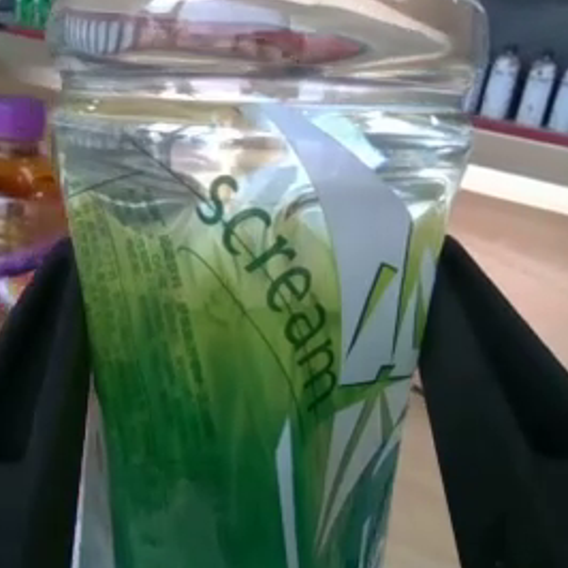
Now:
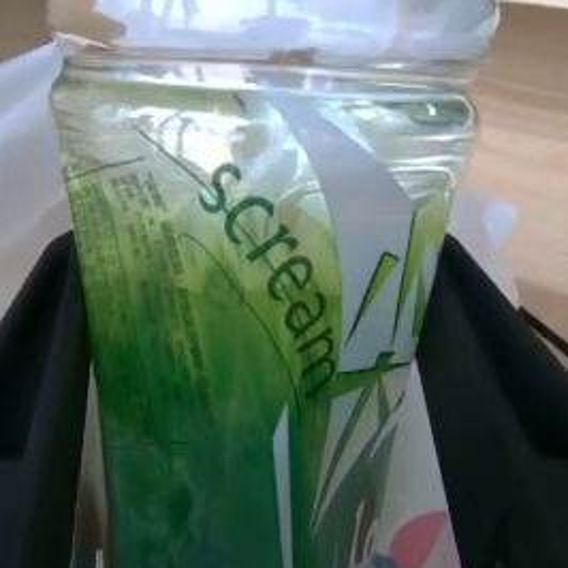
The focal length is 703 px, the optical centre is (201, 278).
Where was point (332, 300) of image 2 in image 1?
moved
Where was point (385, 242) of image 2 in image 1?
moved
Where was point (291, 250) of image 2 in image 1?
moved
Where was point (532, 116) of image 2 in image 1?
hidden
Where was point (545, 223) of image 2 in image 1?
hidden
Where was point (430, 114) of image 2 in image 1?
moved
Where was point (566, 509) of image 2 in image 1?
on the gripper
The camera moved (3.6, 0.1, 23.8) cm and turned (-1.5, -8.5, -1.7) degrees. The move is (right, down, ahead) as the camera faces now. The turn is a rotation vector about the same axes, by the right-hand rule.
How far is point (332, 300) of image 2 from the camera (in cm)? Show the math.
Same point in image 1: it moved, so can't triangulate
Depth by eye ≈ 9.1 cm
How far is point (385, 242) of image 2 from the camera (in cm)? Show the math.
Same point in image 1: it moved, so can't triangulate
Depth by eye ≈ 8.9 cm
